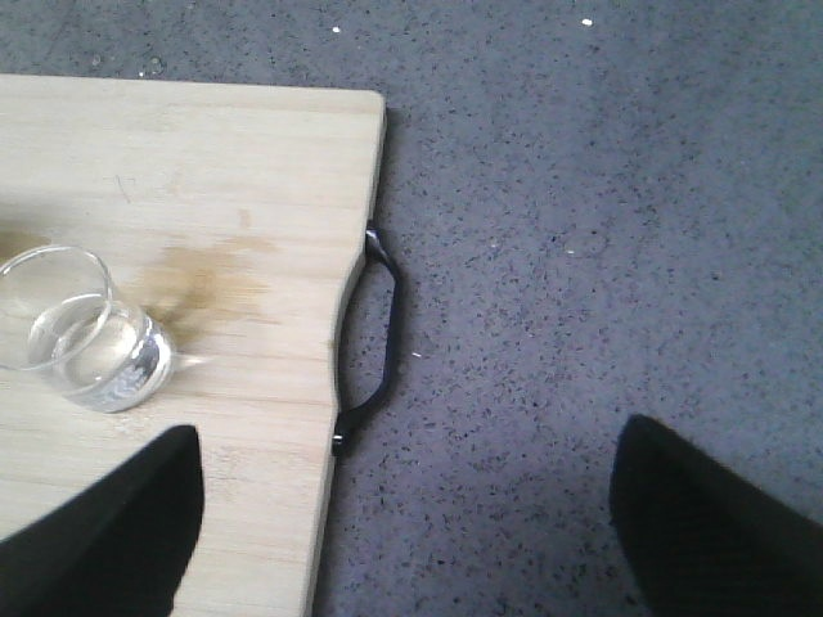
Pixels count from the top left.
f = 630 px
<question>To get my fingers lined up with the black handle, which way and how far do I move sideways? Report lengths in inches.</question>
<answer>1.0 inches to the left</answer>
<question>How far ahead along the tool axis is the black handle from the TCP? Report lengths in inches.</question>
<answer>5.2 inches</answer>
